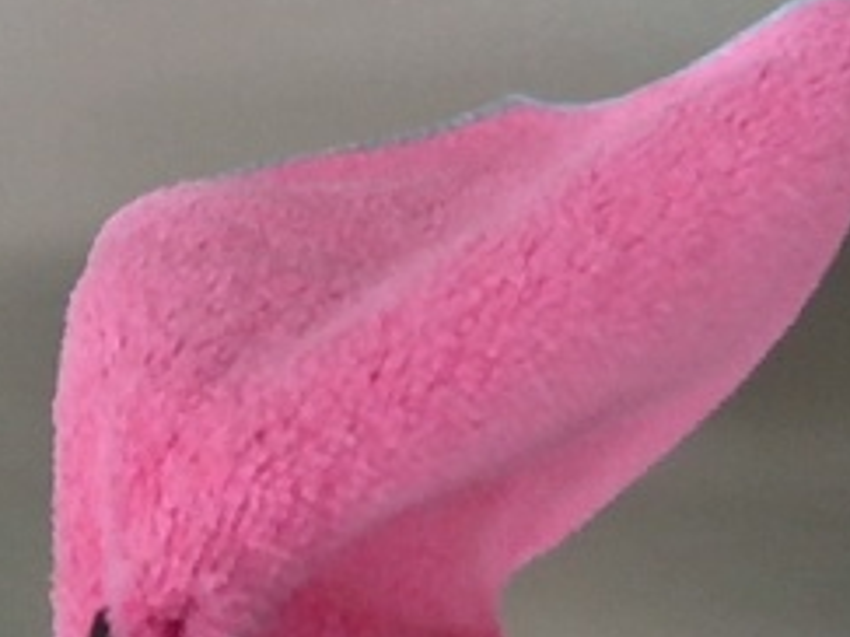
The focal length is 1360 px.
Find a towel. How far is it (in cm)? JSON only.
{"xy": [362, 372], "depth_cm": 16.2}
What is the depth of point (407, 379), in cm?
16.1
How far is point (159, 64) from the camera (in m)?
0.536
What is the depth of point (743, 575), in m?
0.452
